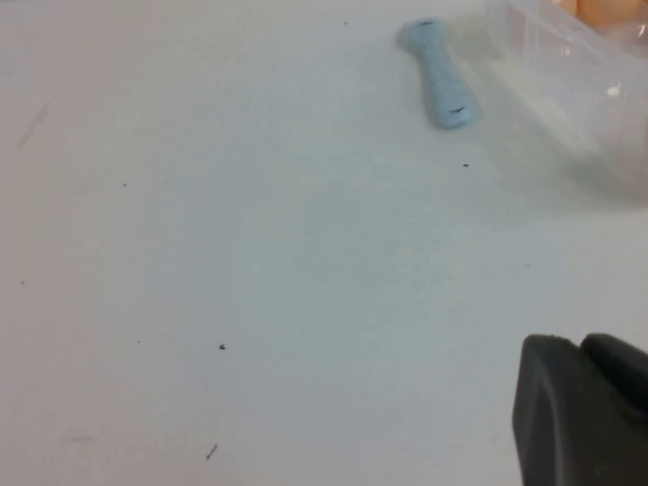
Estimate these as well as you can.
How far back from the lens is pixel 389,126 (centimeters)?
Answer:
41.6
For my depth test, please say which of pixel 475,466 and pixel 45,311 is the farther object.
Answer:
pixel 45,311
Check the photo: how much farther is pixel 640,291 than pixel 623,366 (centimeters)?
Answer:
18.5
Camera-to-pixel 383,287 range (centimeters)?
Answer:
31.3
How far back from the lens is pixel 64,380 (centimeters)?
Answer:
30.6
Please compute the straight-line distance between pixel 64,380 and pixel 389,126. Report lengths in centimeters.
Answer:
24.2
